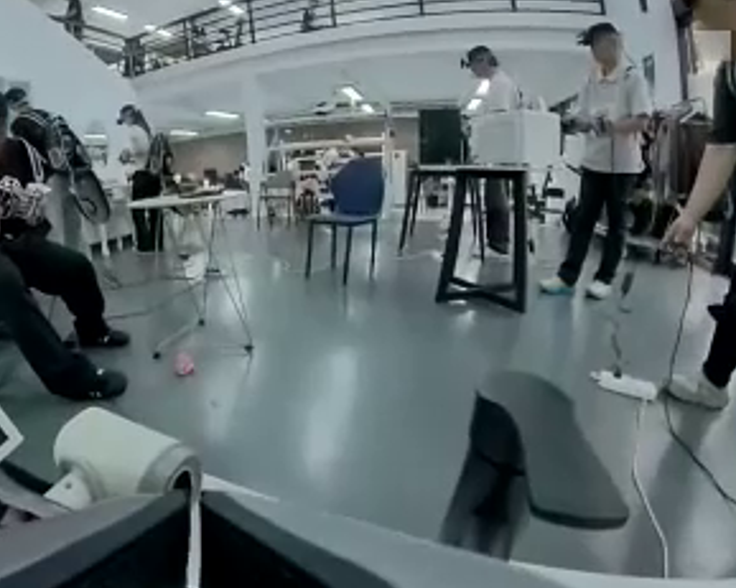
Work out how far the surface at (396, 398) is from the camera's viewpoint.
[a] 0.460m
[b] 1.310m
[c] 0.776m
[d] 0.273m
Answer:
b
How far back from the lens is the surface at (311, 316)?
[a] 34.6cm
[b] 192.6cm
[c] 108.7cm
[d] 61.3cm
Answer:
b
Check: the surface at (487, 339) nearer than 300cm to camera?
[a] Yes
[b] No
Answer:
a
